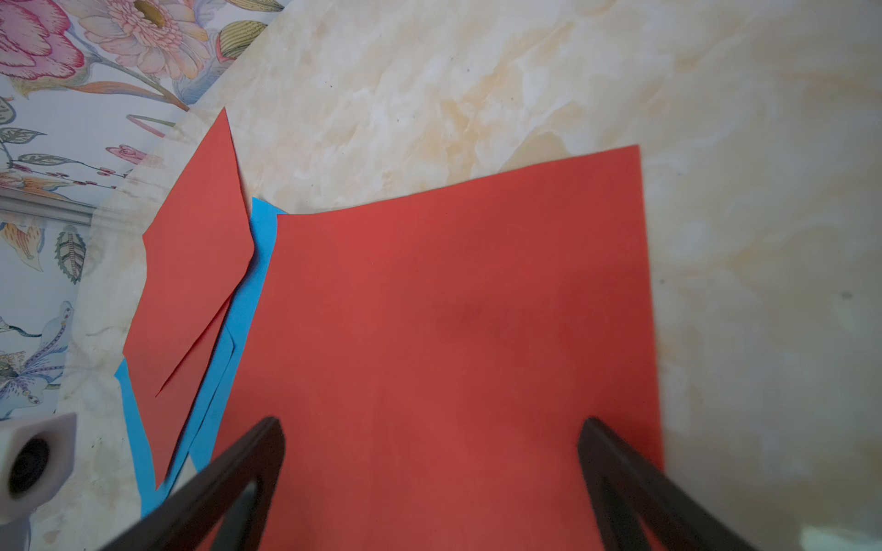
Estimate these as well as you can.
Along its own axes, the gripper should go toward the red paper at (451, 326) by 7 millimeters right and 13 millimeters up.
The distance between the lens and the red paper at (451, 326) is 124 millimeters.
